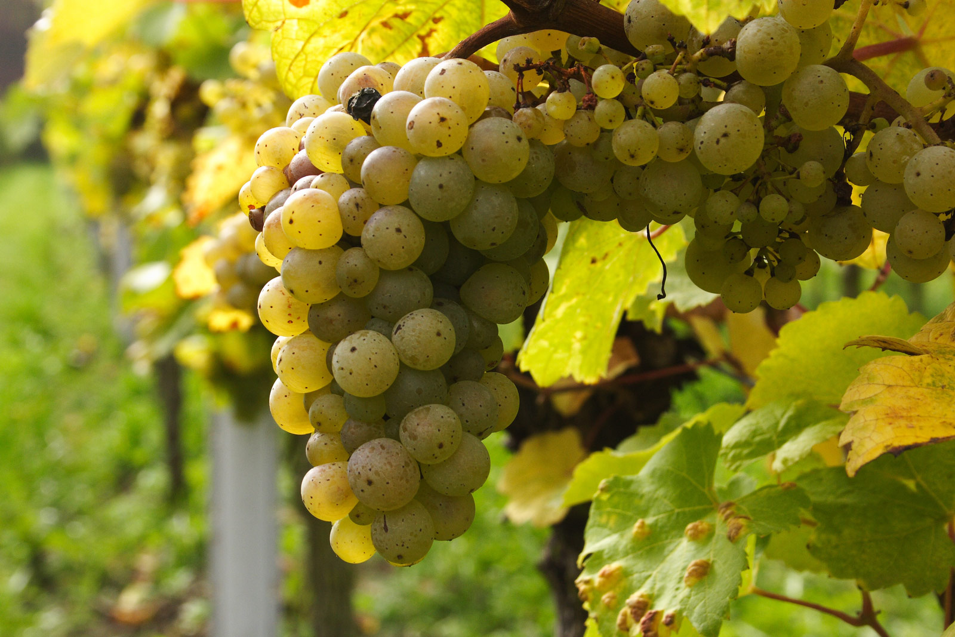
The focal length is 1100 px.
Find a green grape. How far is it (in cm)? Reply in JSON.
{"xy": [383, 474], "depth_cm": 19.0}
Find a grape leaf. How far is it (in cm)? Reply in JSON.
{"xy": [590, 298], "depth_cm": 27.4}
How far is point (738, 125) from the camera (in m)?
0.193
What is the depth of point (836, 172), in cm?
20.7
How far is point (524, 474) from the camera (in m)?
0.401
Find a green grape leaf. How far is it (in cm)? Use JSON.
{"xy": [825, 351], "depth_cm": 26.1}
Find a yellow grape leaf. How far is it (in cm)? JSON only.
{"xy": [541, 477], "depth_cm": 39.8}
